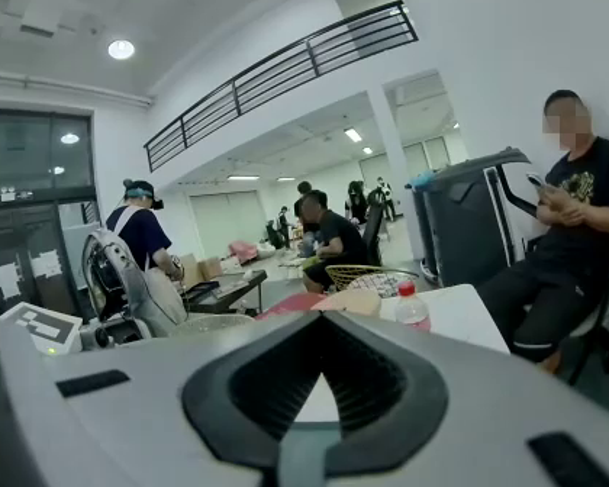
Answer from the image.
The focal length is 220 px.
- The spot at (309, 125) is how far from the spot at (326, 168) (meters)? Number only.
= 3.15
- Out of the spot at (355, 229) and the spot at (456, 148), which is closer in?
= spot at (355, 229)
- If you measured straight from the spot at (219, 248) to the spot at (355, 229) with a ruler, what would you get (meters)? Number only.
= 5.47
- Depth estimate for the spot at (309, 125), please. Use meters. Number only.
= 3.32
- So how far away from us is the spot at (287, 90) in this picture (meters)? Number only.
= 2.77
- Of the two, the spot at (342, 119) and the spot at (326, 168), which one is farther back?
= spot at (326, 168)
